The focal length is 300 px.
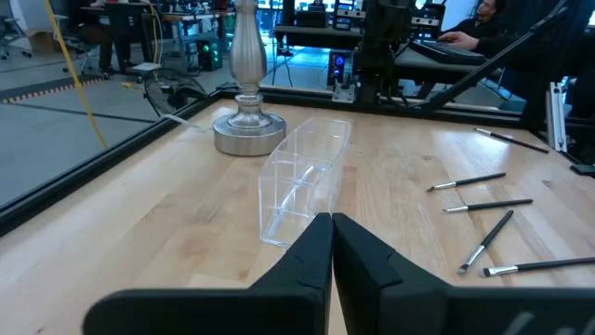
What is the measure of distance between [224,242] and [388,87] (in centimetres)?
59.8

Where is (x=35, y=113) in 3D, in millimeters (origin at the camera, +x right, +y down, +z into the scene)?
(-2636, -565, 2976)

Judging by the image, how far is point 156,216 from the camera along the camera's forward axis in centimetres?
34.2

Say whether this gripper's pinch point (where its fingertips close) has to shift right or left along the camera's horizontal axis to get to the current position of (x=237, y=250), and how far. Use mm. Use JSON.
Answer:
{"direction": "left", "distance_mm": 72}

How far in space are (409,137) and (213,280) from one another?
0.467 metres

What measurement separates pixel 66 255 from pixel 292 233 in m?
0.219

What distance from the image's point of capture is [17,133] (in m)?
2.567

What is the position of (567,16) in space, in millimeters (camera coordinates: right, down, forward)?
(508, -293, 567)

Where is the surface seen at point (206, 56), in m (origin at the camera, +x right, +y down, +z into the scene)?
(-1.430, -1.757, 4.616)

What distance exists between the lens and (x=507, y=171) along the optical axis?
1.593ft

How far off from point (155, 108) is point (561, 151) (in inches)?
113.65

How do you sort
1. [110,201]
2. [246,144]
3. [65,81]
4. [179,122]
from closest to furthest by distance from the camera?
1. [110,201]
2. [246,144]
3. [179,122]
4. [65,81]

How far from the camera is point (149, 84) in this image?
2.757 metres

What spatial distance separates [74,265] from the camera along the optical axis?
274mm

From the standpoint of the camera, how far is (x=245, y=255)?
11.67 inches

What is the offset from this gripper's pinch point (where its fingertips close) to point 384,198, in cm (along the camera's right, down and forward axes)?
(10.2, 1.8, 28.9)

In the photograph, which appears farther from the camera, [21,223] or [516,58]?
[516,58]

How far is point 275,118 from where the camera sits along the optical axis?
0.543 meters

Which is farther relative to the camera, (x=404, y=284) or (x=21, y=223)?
(x=21, y=223)

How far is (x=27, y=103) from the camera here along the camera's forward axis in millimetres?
3244

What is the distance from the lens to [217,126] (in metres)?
0.507

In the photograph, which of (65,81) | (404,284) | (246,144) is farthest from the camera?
(65,81)

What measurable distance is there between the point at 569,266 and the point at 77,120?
3.599 m

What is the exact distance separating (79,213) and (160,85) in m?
2.688

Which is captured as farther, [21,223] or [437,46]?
[437,46]

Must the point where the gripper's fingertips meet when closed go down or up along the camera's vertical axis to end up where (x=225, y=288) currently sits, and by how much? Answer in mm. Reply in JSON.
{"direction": "down", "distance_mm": 83}

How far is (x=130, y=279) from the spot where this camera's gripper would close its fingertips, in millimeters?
235
